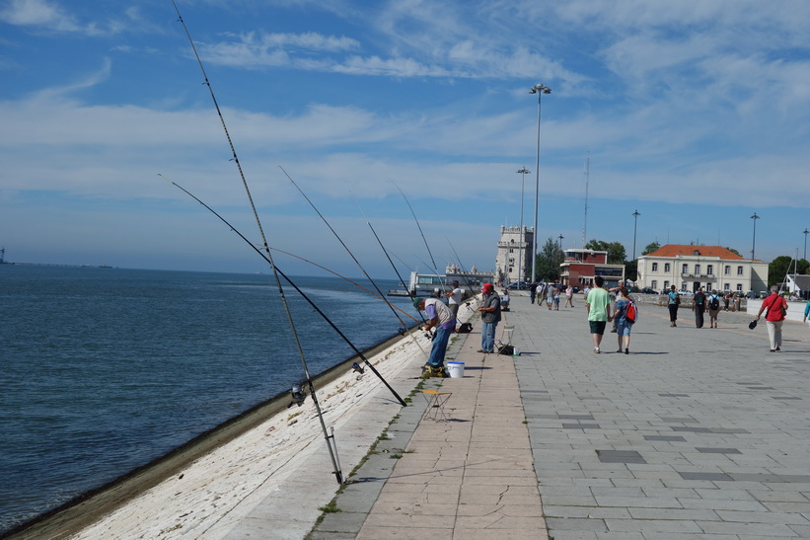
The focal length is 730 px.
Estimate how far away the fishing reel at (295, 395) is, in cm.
740.2
